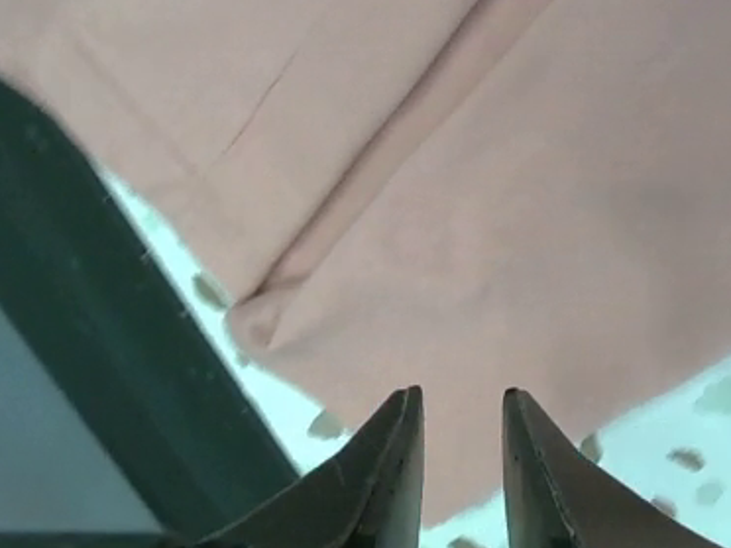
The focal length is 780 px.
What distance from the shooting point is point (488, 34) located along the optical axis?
0.194 m

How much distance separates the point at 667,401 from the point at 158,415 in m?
0.227

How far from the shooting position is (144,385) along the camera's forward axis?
34.7 centimetres

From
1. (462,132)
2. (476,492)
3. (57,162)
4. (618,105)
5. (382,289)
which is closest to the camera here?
(618,105)

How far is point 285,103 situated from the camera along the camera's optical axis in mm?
239

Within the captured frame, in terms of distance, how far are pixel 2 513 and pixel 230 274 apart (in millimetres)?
311

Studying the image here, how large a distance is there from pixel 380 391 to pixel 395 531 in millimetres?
164

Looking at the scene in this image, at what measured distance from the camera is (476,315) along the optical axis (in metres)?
0.236

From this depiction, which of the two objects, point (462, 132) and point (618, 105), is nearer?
point (618, 105)

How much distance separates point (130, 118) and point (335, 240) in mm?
86

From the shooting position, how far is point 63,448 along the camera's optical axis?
1.368ft

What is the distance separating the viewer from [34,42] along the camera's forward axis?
289mm

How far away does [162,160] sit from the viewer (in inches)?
11.06

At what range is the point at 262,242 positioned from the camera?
0.896ft

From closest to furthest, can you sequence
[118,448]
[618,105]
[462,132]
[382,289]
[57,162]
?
1. [618,105]
2. [462,132]
3. [382,289]
4. [57,162]
5. [118,448]

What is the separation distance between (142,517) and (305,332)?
18.8 centimetres

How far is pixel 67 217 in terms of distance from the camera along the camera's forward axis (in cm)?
32.1

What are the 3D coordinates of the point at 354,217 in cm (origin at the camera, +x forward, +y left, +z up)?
(24.5, 0.3, 1.8)

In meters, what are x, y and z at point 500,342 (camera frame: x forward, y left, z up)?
(0.235, -0.042, -0.021)

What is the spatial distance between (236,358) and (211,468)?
0.228 feet

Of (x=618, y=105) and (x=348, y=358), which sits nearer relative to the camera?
(x=618, y=105)

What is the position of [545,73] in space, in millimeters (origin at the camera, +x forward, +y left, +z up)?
(190, -45, 50)

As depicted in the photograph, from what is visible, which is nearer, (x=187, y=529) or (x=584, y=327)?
(x=584, y=327)
